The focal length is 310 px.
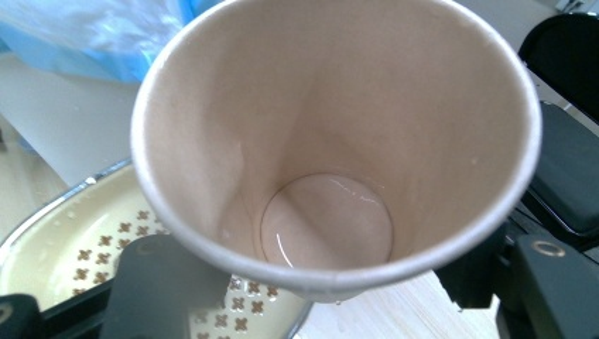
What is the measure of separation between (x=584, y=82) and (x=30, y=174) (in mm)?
967

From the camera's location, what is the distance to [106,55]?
0.492 ft

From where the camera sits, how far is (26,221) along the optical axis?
0.523 ft

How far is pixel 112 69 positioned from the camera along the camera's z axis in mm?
155

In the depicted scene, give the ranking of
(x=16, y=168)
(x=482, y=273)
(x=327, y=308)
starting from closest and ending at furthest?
(x=482, y=273)
(x=327, y=308)
(x=16, y=168)

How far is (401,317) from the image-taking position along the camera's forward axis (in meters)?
0.29

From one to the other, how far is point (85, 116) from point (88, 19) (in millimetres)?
91

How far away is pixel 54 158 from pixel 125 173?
0.381 ft

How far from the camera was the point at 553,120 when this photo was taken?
3.076ft

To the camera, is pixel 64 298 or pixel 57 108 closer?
pixel 64 298

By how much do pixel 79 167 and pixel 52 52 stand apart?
0.14 metres

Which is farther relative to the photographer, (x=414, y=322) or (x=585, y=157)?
(x=585, y=157)

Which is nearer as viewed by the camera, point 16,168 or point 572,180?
point 16,168

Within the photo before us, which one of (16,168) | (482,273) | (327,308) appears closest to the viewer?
(482,273)

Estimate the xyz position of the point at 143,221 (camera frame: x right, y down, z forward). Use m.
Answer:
(-0.100, 0.033, 0.196)

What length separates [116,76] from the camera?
0.521ft

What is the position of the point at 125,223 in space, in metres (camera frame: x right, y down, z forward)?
(-0.110, 0.035, 0.193)

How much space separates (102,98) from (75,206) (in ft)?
0.23

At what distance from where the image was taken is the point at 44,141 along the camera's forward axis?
0.23m

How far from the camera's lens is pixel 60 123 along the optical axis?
214 millimetres

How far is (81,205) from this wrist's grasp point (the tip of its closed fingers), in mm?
152

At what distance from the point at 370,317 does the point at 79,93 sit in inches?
11.36

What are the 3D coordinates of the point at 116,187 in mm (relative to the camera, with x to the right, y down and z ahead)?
(-114, 11, 190)

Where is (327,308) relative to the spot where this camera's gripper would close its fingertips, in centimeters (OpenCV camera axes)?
(1.7, 12.1, 16.7)

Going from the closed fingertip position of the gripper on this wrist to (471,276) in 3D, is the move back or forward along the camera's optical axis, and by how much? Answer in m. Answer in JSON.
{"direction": "back", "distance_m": 0.040}

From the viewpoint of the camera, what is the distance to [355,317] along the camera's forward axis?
0.28 metres

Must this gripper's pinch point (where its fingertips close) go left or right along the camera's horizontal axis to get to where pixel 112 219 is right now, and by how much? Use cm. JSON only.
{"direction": "left", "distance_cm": 12.6}
